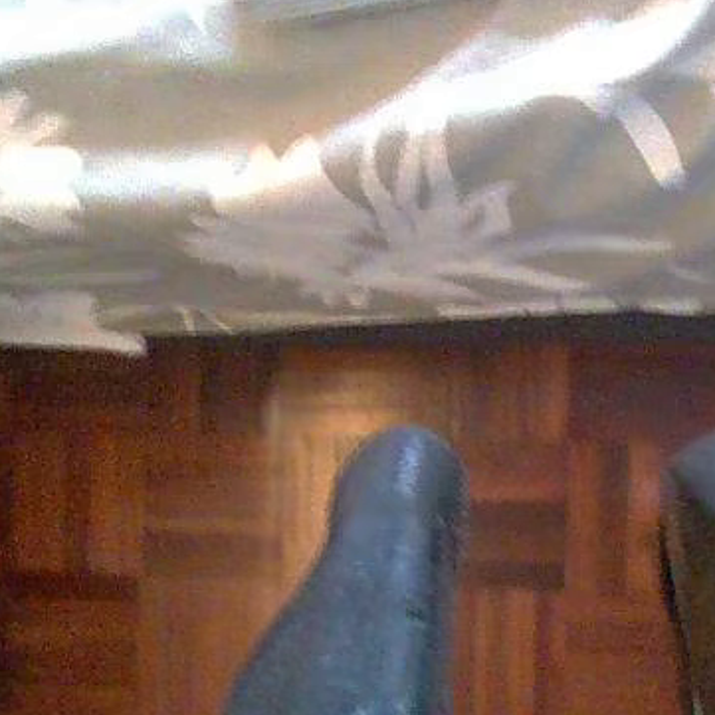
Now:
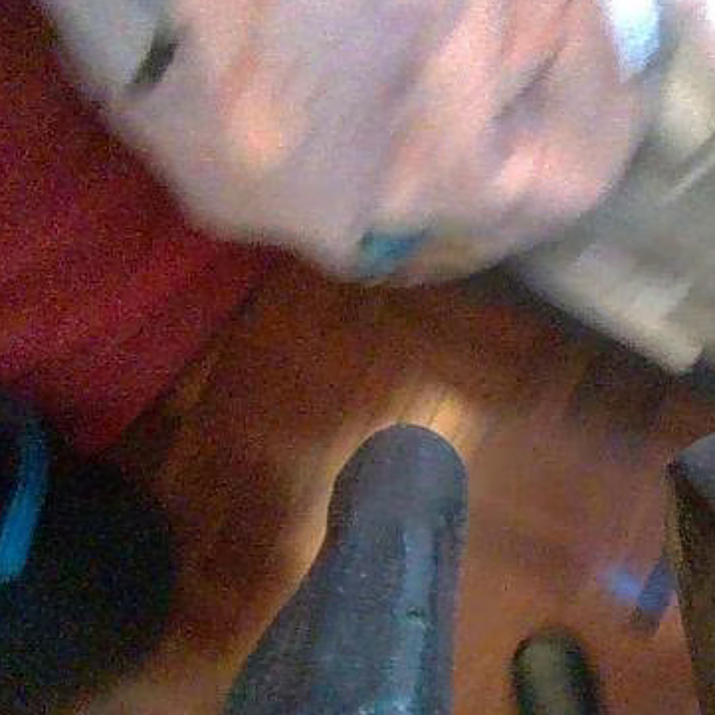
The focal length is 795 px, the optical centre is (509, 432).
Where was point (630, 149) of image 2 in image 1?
out of view
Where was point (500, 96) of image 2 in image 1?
out of view
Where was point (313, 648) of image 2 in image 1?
on the gripper
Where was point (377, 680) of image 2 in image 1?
on the gripper
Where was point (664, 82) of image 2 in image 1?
out of view
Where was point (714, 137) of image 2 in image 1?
out of view
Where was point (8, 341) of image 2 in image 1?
out of view
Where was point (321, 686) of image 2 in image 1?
on the gripper
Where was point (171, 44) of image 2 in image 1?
out of view
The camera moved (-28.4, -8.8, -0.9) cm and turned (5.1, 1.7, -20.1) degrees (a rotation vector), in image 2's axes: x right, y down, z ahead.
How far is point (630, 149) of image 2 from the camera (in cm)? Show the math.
Same point in image 1: out of view, so can't triangulate
Estimated depth ≈ 27.0 cm
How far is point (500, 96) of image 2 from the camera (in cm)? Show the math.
Same point in image 1: out of view, so can't triangulate
Estimated depth ≈ 24.5 cm
